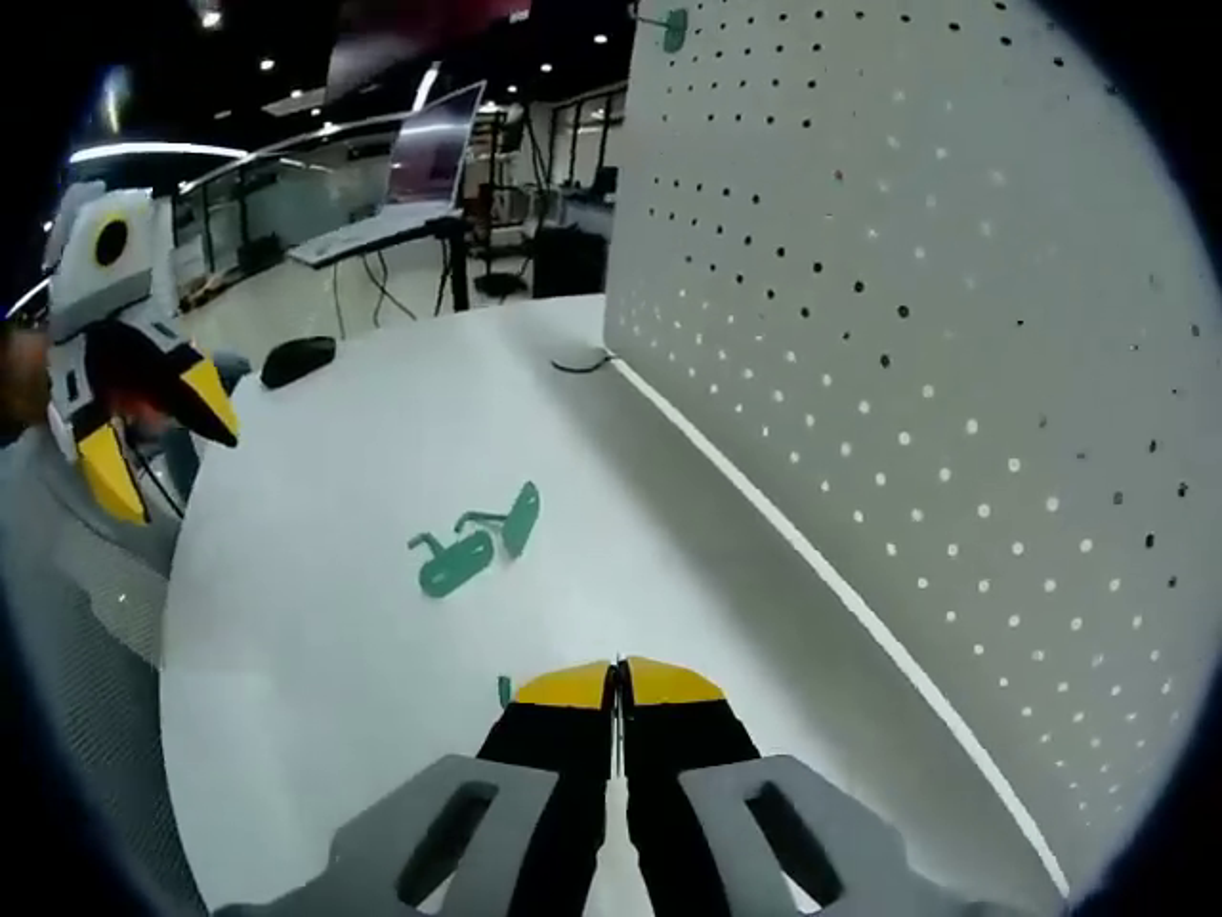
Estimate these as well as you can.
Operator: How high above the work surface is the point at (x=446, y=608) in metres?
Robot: It's 0.000 m up.
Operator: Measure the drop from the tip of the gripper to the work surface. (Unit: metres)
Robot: I'd estimate 0.054 m.
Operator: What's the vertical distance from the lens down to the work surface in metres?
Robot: It's 0.179 m up.
